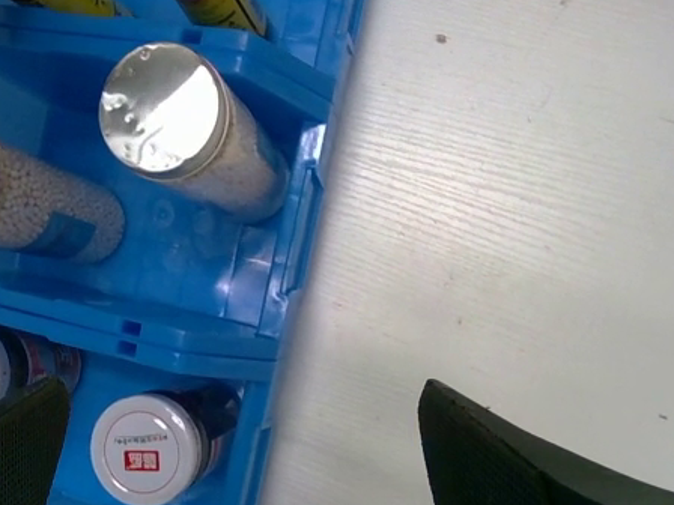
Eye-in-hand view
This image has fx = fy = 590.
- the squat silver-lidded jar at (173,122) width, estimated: 52 millimeters
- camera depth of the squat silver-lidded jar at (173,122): 254 millimeters
